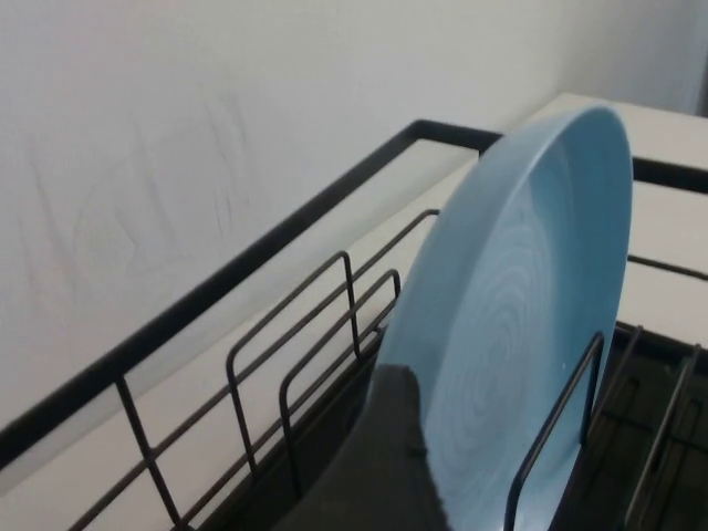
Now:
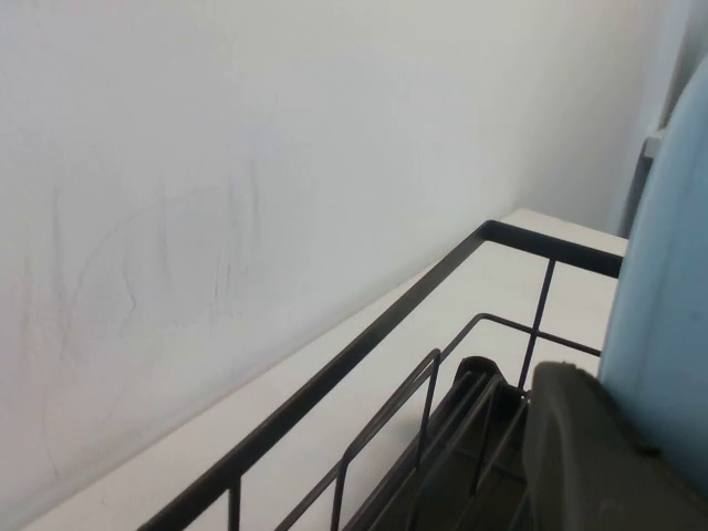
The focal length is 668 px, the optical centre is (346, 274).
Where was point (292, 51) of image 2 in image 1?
out of view
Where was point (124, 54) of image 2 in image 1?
[71, 14]
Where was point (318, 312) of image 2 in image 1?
[335, 231]
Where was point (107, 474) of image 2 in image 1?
[142, 396]
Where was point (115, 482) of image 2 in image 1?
[147, 403]
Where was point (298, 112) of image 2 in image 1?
[273, 37]
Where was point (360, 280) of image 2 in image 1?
[378, 194]
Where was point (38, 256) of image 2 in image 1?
[29, 214]
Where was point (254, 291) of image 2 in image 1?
[260, 219]
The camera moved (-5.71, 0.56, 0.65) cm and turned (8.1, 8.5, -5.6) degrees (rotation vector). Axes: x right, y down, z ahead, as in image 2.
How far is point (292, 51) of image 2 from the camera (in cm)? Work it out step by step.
Same point in image 1: out of view, so can't triangulate
Depth by eye ≈ 33.8 cm
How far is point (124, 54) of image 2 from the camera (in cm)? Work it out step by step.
Same point in image 1: (71, 14)
Lens distortion: small
With the camera's turn undone = (71, 14) rotated by (-8.1, -8.5, 5.6) degrees = (-13, 73)
Parallax in x = -13 - 124 = -137 px
Pixels from centre = -13 - 346 = -359 px
Depth = (focal length × move right - pixels from centre × move ahead) / parallax = (668 × (-5.71) - (-359) × 0.65) / (-137) = (-3814.28 - (-233.35)) / (-137) = -3580.93 / (-137) = 26.1 cm
